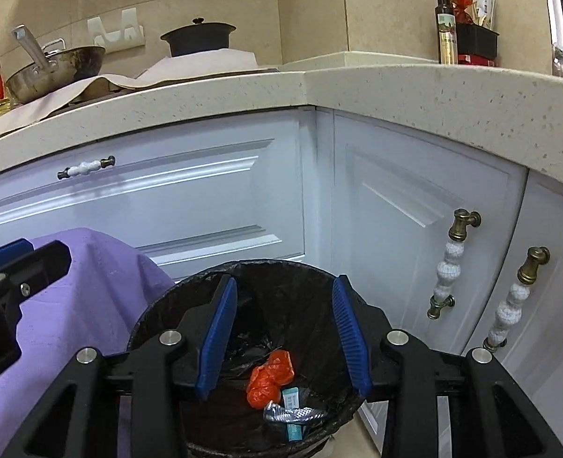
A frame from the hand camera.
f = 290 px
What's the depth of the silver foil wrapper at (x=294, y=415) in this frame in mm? 320 millimeters
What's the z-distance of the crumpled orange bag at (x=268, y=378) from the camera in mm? 363 millimeters
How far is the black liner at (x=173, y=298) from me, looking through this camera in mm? 356 millimeters
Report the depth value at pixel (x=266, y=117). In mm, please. 473 millimeters
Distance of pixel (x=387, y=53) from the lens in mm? 535 millimeters
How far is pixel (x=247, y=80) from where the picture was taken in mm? 420 millimeters
